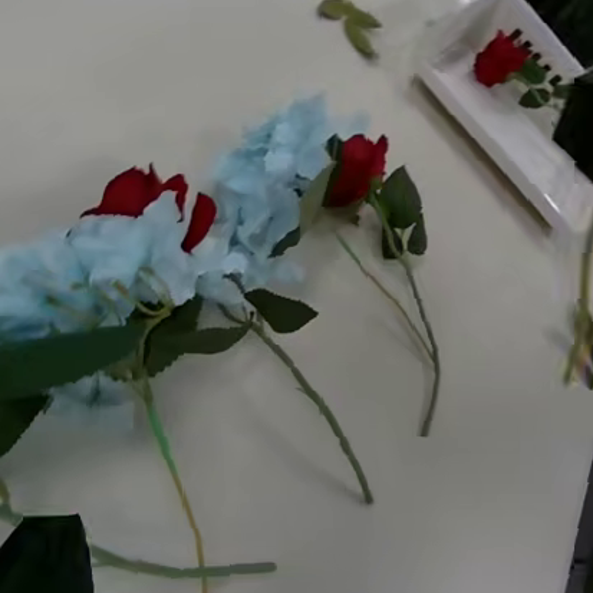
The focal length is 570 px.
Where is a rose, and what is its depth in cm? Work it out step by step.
Pixel: (503, 59)
Opposite edges: (480, 82), (517, 42)
Span in the image = √((517 - 480)² + (82 - 42)²) = 54 px
Physical span ≈ 7.9 cm
Depth = focal length × physical span / span in the image = 570 × 7.9 / 54 = 83.4 cm
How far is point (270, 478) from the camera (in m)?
0.396
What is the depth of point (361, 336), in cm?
50.7
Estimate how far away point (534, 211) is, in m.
0.814
